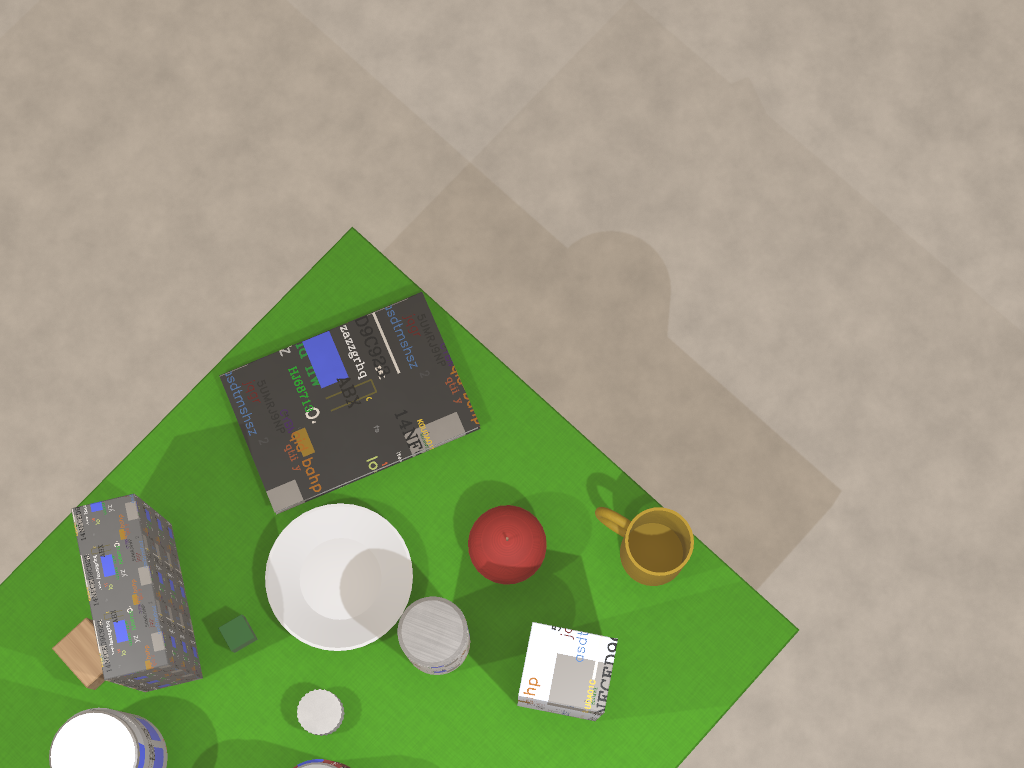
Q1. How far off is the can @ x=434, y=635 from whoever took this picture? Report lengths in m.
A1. 1.78 m

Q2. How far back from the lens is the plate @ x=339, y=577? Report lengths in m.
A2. 1.91 m

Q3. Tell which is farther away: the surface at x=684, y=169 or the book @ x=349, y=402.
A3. the surface at x=684, y=169

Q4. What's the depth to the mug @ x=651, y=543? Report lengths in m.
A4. 1.91 m

